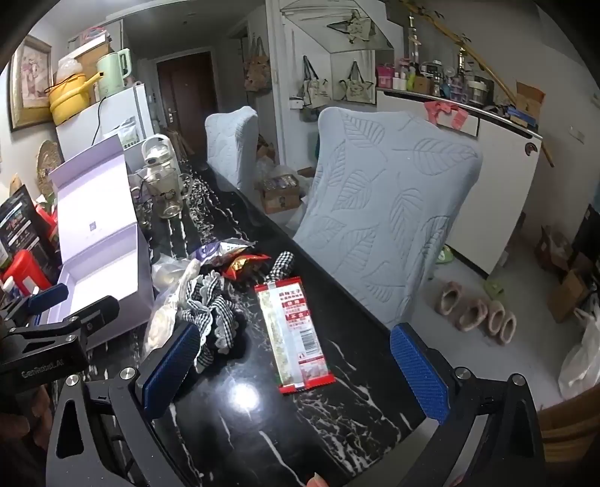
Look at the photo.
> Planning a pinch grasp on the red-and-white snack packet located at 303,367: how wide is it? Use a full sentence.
The red-and-white snack packet located at 303,367 has a width of 5.1cm.
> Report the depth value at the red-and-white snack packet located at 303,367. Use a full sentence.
The distance between the camera and the red-and-white snack packet located at 303,367 comes out to 22.4cm.
